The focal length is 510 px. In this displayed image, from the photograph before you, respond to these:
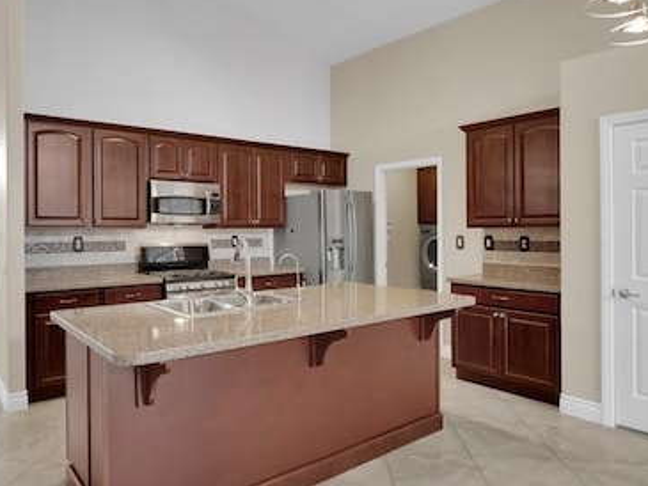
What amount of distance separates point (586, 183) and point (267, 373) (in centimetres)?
261

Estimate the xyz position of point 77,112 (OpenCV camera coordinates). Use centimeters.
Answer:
(-224, -119, 435)

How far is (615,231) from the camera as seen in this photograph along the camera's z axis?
3.61m

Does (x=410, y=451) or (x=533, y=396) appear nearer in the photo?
(x=410, y=451)

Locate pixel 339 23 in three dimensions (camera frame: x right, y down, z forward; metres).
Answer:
(0.14, -2.36, 5.49)

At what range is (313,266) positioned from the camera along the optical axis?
18.3 feet

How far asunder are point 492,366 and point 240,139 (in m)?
3.32

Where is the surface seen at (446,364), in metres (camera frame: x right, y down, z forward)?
(1.14, 1.16, 5.16)

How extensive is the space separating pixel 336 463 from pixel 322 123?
4.45 m

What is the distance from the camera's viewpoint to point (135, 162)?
4.47 m

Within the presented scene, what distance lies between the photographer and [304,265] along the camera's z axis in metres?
5.64

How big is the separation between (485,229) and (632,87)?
175 centimetres

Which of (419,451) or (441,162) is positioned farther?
(441,162)

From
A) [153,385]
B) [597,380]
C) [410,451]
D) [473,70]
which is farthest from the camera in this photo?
[473,70]

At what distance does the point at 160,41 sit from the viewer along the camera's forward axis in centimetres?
496

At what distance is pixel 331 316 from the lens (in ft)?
8.04

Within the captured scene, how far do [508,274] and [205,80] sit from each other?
11.6 feet

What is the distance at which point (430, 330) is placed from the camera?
3343 millimetres

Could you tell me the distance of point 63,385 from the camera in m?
3.74

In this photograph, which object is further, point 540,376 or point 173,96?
point 173,96

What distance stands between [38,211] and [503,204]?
12.5ft

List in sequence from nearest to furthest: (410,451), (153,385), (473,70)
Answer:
1. (153,385)
2. (410,451)
3. (473,70)

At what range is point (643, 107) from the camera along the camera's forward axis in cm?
344
